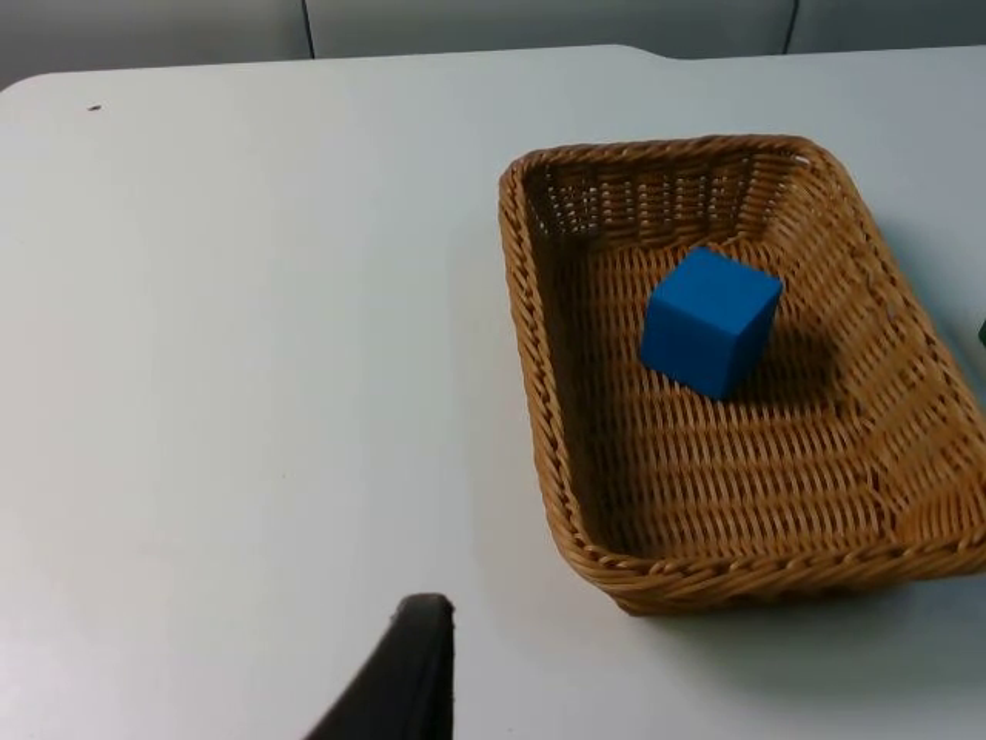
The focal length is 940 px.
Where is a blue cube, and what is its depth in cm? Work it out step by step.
Position in the image: (710, 312)
Edge pixels: (681, 383), (733, 261)
Span in pixels = √((733 − 681)² + (383 − 261)²) = 133 px
Actual span ≈ 6.9 cm
Depth = focal length × actual span / span in pixels = 940 × 6.9 / 133 = 48.8 cm
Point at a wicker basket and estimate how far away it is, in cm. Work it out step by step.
Position in the image: (837, 477)
Edge pixels: (528, 392), (939, 340)
Span in pixels = √((939 − 528)² + (392 − 340)²) = 414 px
Actual span ≈ 19.6 cm
Depth = focal length × actual span / span in pixels = 940 × 19.6 / 414 = 44.5 cm
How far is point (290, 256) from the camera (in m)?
0.596
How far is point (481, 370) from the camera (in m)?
0.532
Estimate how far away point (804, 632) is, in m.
0.427
